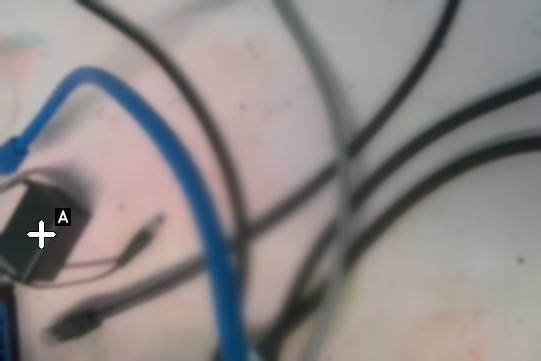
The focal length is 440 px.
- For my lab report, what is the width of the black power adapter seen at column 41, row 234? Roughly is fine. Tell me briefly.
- 4 centimetres
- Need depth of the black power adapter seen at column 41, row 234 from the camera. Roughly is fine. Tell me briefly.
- 27 centimetres, roughly.
